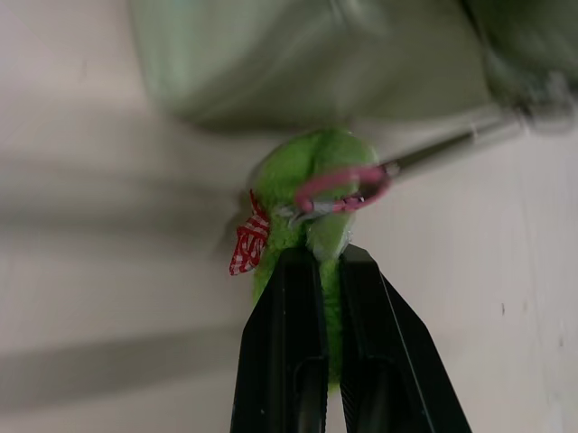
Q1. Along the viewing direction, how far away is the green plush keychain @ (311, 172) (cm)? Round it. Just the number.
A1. 9

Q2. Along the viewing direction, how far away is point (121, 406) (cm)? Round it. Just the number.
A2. 9

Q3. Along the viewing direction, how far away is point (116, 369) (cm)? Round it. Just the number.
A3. 9

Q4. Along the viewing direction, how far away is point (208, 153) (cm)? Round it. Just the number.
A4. 10

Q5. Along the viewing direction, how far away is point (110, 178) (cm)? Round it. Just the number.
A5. 9

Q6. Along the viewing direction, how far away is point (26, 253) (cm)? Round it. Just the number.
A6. 8

